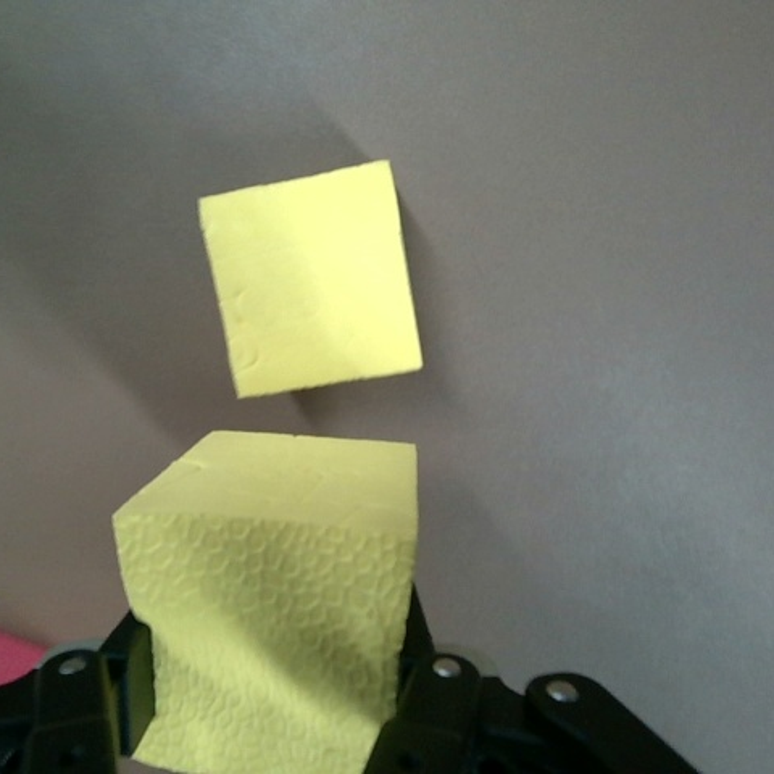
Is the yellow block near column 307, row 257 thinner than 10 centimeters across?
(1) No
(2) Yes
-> (2)
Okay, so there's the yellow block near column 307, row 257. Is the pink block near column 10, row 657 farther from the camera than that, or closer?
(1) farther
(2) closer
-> (1)
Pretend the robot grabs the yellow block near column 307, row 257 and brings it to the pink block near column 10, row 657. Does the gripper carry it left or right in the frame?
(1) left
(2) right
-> (1)
